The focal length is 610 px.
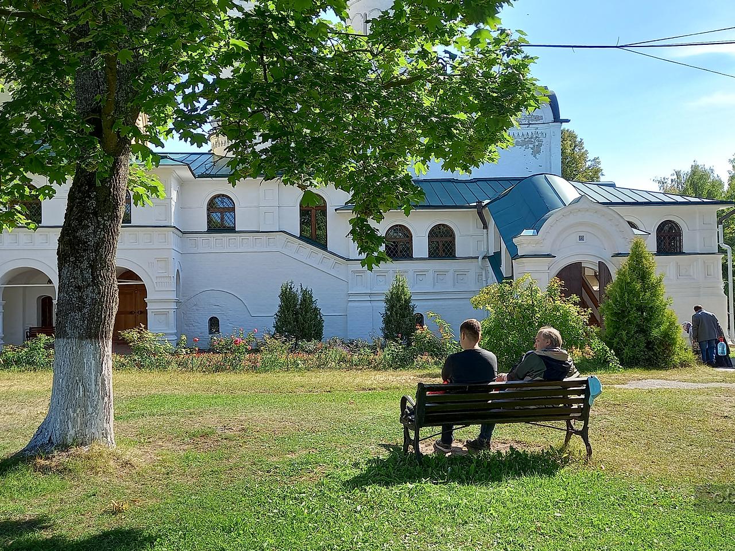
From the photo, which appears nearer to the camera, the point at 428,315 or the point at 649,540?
the point at 649,540

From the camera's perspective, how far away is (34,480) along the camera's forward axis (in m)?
5.33

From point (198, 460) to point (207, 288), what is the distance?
49.4 feet

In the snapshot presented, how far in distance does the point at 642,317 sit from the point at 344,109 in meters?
11.1

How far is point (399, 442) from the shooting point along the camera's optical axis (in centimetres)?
659

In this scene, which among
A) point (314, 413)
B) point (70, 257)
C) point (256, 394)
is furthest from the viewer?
point (256, 394)

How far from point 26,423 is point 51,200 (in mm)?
12720

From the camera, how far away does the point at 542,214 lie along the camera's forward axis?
18.4 metres

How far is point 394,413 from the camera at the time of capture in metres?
8.36

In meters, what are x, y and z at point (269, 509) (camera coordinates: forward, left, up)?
(4.60, 0.74, -1.77)

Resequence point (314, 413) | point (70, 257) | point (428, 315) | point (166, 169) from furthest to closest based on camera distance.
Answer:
point (166, 169), point (428, 315), point (314, 413), point (70, 257)

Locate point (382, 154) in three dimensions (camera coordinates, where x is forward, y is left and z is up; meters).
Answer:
(5.80, -0.14, 1.15)

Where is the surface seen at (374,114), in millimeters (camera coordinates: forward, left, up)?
(5704, -65, 1502)

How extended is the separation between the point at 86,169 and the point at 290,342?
38.0ft

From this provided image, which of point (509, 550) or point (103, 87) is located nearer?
point (509, 550)

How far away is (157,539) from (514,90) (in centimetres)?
459

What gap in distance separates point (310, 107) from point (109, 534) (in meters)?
3.64

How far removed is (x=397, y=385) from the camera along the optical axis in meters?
11.6

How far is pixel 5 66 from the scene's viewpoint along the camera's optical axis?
6.10 metres

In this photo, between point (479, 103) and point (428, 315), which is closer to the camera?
point (479, 103)

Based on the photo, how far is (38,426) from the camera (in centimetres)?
778

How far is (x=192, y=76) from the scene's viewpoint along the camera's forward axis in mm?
4608

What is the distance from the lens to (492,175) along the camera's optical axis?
2494 cm
